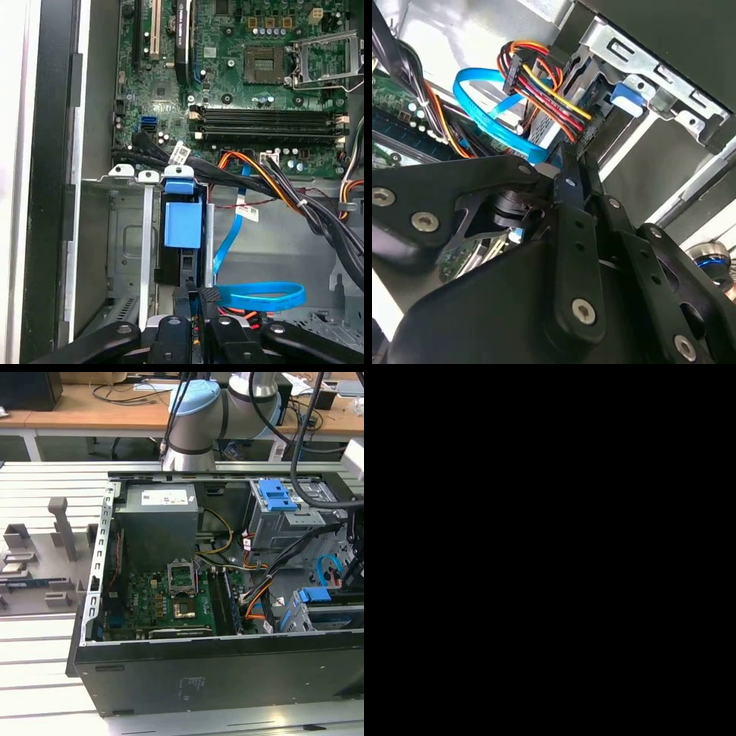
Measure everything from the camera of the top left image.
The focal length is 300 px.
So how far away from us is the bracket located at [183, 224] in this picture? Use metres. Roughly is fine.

0.17

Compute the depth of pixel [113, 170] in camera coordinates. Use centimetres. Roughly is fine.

18

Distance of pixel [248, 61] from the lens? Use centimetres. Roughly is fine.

32

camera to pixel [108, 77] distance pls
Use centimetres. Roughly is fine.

29

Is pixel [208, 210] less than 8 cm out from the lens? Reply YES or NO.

NO

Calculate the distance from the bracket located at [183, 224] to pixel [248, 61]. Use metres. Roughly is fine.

0.23

